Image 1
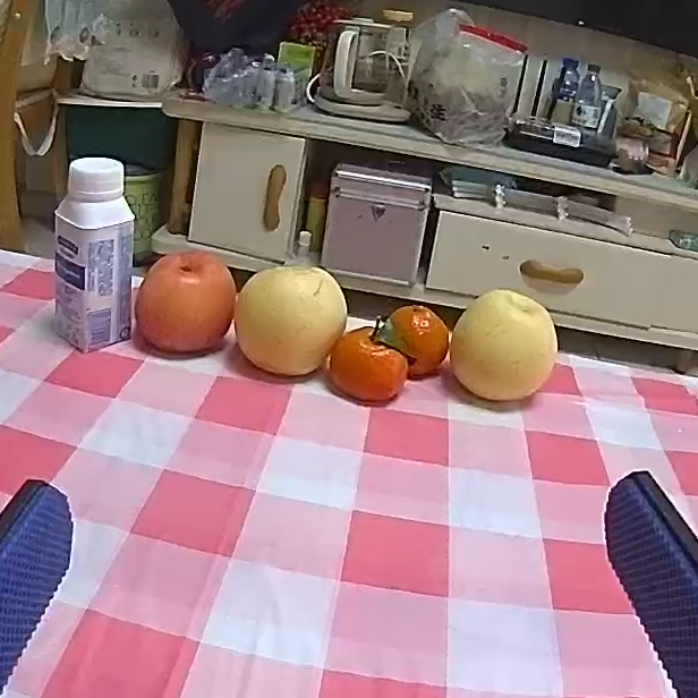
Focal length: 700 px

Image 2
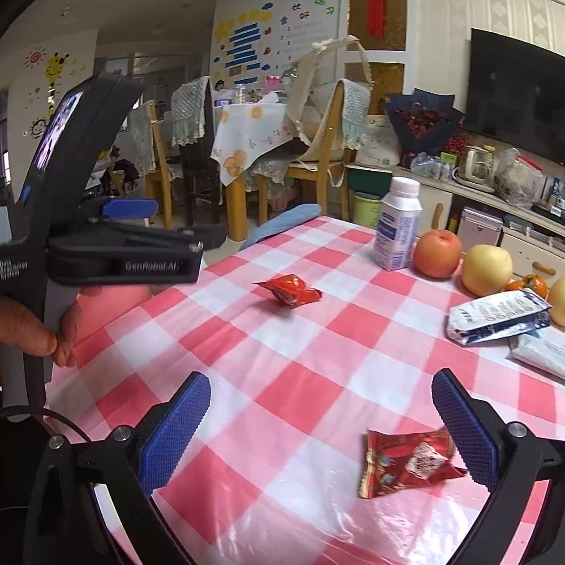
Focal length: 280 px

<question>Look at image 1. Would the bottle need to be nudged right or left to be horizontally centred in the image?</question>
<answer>right</answer>
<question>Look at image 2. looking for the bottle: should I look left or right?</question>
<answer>right</answer>
